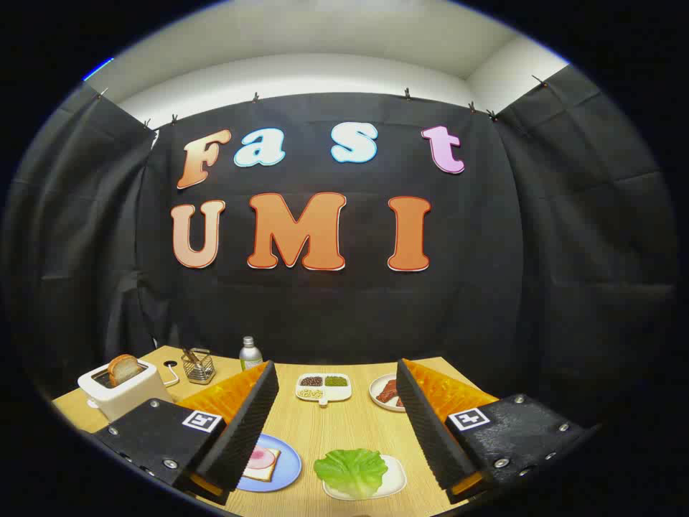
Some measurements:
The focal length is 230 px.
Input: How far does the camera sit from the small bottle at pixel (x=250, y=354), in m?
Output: About 0.54 meters.
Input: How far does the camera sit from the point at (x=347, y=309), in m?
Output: About 0.85 meters.
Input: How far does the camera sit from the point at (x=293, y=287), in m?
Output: About 0.85 meters.
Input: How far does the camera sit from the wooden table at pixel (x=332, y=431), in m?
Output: About 0.39 meters.
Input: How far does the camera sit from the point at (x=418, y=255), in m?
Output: About 0.85 meters.
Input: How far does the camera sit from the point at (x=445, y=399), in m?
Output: About 0.08 meters.
